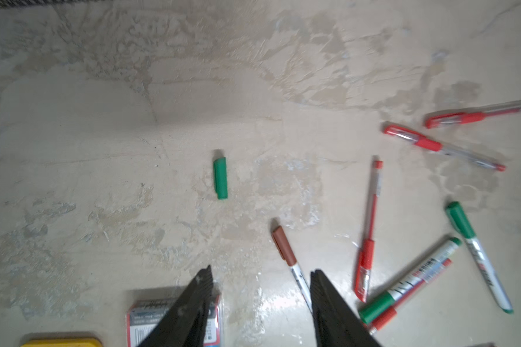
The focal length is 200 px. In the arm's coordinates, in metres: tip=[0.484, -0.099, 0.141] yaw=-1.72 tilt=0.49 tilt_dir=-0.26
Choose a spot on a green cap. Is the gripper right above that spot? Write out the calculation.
Green cap: pixel (455, 213)
Going straight down, the gripper lands at: (256, 222)
Offset right in the image ≈ 0.221 m
Offset up in the image ≈ 0.007 m
Image right, in the arm's axes = (cos(yaw), sin(yaw)) = (cos(-1.72), sin(-1.72)) = (-0.149, -0.989)
Image up, in the arm's axes = (-sin(yaw), cos(yaw)) = (0.989, -0.149)
Move = offset right · image right + offset up · image up = 0.221 · (-0.149, -0.989) + 0.007 · (0.989, -0.149) = (-0.026, -0.220) m
Target = tip + move = (0.484, -0.099) + (-0.026, -0.220) = (0.458, -0.319) m
Distance to move = √((-0.026)² + (-0.220)²) = 0.222 m
Lined up (within 0.02 m)? 0.222 ≥ 0.02, so no
